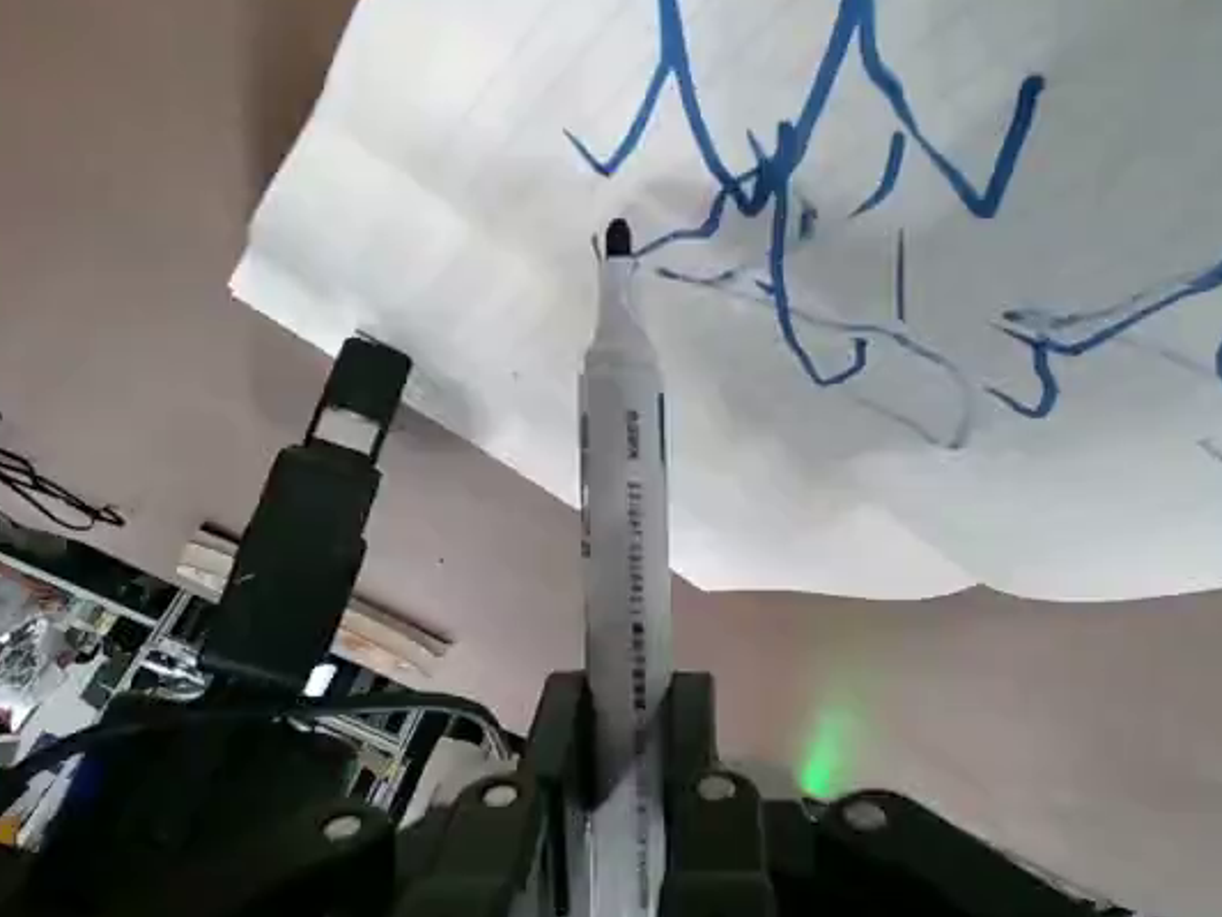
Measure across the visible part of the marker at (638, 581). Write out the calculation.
Physical size ≈ 1.3 cm
Edge pixels: (587, 583), (670, 581)
Apparent size = √((670 − 587)² + (583 − 581)²) = 83 px
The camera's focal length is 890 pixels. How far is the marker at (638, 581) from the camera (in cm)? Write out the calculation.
Depth = focal length × physical size ÷ apparent size = 890 × 1.3 ÷ 83 = 13.9 cm
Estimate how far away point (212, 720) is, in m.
0.238
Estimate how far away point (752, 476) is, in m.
0.248
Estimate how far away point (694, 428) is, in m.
0.237
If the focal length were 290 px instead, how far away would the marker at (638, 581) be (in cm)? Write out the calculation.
Depth = focal length × physical size ÷ apparent size = 290 × 1.3 ÷ 83 = 4.5 cm
